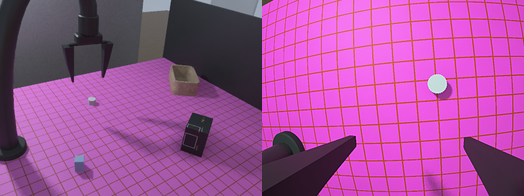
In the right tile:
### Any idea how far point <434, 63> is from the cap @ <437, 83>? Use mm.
38 mm.

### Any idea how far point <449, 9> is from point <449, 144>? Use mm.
232 mm.

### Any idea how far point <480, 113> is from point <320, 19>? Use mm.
344 mm.

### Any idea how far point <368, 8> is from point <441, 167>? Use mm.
312 mm.

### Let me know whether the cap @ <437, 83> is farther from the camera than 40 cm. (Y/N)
N.

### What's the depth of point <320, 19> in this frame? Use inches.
12.2 in.

